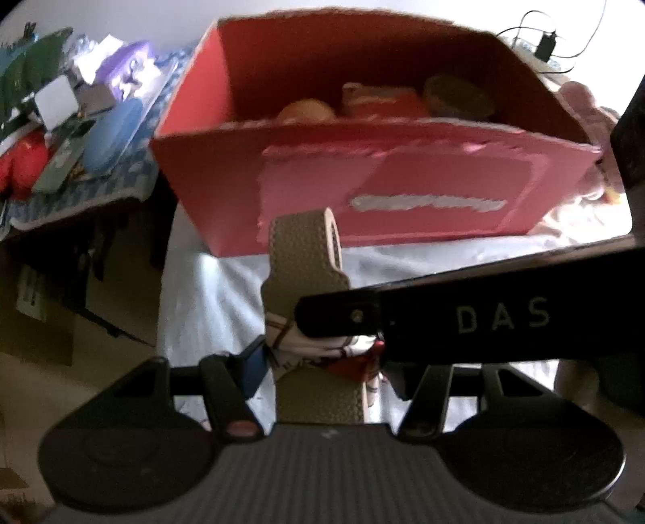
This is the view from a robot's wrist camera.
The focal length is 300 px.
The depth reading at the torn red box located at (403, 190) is 0.181 m.
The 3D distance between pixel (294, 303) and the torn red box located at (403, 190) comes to 0.102 m.
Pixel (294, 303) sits 0.133 m from the camera.
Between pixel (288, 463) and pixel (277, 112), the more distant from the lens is pixel (277, 112).
